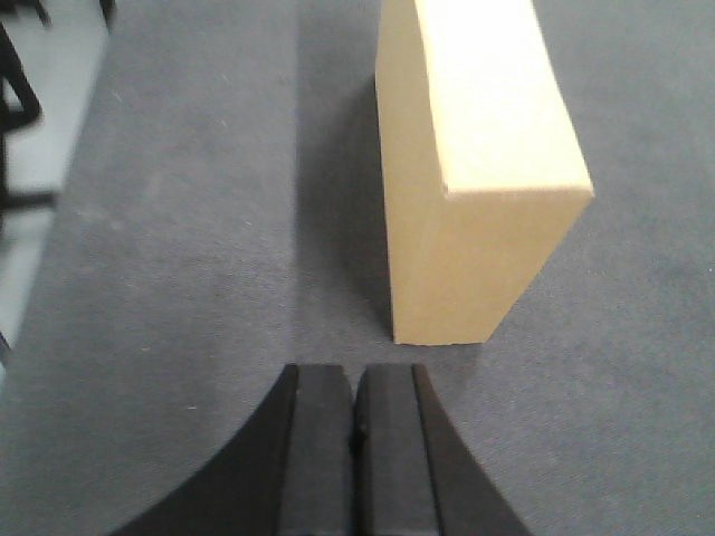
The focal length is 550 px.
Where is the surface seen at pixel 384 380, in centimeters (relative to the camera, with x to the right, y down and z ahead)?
(0.7, 2.4, 9.9)

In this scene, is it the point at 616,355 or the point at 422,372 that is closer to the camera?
the point at 422,372

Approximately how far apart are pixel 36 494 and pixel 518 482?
241mm

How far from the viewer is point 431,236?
224 mm

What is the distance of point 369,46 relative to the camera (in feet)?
1.488

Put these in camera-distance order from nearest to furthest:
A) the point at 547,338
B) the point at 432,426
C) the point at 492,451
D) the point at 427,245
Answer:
the point at 432,426
the point at 427,245
the point at 492,451
the point at 547,338

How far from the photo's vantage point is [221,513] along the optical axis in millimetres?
69

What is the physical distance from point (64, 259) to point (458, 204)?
24.4 cm

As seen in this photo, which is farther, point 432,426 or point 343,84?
point 343,84

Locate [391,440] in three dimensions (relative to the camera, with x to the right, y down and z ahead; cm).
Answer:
(0.7, 3.0, 8.5)

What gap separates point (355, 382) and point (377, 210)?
0.387ft

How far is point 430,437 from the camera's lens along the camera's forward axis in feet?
0.285

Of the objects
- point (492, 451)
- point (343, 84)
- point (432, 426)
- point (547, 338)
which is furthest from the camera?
point (343, 84)

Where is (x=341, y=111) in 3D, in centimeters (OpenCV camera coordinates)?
(-0.1, -10.0, 41.3)

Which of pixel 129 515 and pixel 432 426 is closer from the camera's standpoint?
pixel 432 426

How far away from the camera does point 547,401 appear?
12.59 inches

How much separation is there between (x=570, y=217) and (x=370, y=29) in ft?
1.014

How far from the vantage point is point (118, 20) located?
451mm

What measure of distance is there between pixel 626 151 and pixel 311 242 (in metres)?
0.260

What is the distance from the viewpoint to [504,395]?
12.53 inches

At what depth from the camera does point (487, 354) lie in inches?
12.98

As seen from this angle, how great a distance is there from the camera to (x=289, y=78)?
0.424 m

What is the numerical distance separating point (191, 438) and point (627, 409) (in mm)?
245
